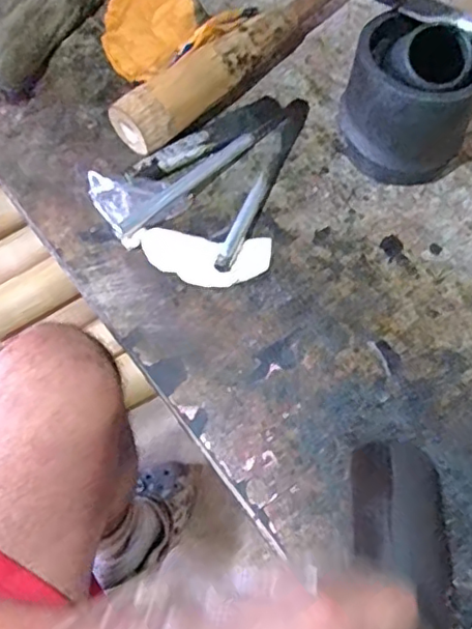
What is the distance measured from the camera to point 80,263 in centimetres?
51.0

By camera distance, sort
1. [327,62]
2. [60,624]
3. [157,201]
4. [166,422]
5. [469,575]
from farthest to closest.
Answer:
1. [166,422]
2. [327,62]
3. [157,201]
4. [469,575]
5. [60,624]

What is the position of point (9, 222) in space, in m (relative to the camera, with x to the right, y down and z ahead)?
(-0.354, -0.145, 0.988)

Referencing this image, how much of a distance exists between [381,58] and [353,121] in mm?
52

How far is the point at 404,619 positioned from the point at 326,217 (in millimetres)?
326

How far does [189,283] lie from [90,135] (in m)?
0.176

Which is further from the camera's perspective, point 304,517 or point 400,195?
point 400,195

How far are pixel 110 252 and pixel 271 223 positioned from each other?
0.443 feet

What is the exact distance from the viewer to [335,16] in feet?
2.056

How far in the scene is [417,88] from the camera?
1.482ft

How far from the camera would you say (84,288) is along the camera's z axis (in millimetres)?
501

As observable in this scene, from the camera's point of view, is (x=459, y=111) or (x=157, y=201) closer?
(x=459, y=111)

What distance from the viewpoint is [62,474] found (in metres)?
0.420

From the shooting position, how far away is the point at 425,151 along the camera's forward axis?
0.495m

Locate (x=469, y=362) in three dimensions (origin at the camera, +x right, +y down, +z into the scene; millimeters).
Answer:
(178, 36, 472)

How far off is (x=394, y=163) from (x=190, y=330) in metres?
0.220

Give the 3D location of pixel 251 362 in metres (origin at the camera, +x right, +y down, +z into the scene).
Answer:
(0.012, 0.036, 0.471)

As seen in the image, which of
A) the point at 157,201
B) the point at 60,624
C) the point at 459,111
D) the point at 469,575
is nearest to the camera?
the point at 60,624

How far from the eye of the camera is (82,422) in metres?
0.428

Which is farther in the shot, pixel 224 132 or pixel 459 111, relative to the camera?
pixel 224 132

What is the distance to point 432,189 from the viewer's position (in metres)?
0.539

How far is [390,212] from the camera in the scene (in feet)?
1.720

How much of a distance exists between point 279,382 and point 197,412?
6.5cm
